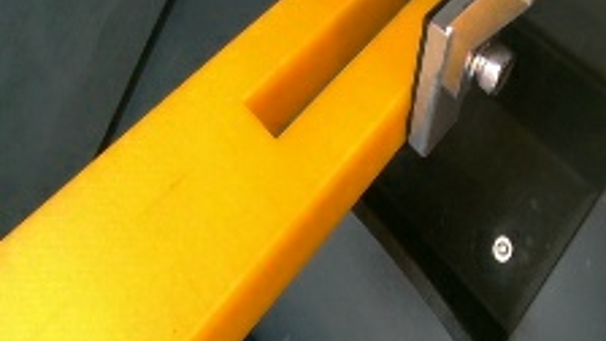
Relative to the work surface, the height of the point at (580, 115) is 2.5 centimetres.
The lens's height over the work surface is 25.0 centimetres.
